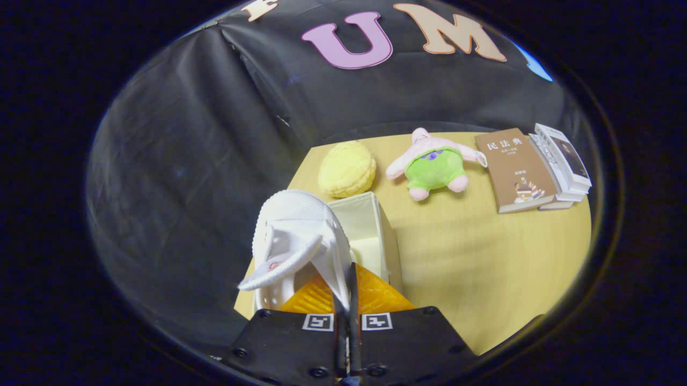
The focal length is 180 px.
(1) How far off is the spot at (242, 120) from whoever took this picture? Give it in centimeters.
Solution: approximately 60.3 cm
(2) What's the depth to the spot at (405, 228)? Give it in centimeters.
Solution: approximately 36.6 cm
(3) Which is the far one, the wooden table near (483, 268) or the spot at (487, 162)?
Solution: the spot at (487, 162)
(4) camera to the yellow plush ball near (346, 169) distance pls
Give it in centimeters.
Solution: approximately 41.2 cm
(5) Estimate the distance from the camera to the spot at (471, 118). Give it in centimeters.
Solution: approximately 51.4 cm
